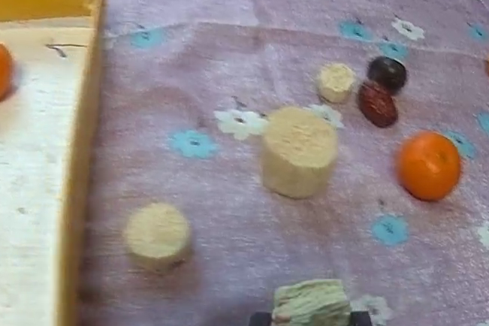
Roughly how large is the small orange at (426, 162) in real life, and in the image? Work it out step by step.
True size ≈ 3.5 cm
Endpoints: (405, 141), (452, 189)
Size in the image = √((452 − 405)² + (189 − 141)²) = 67 px
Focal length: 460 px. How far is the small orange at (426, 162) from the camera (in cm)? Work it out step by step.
Depth = focal length × true size / size in the image = 460 × 3.5 / 67 = 24.0 cm
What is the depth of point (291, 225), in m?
0.21
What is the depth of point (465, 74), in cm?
32.6
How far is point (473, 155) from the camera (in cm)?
27.6
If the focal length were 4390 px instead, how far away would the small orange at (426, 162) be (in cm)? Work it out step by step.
Depth = focal length × true size / size in the image = 4390 × 3.5 / 67 = 229.3 cm
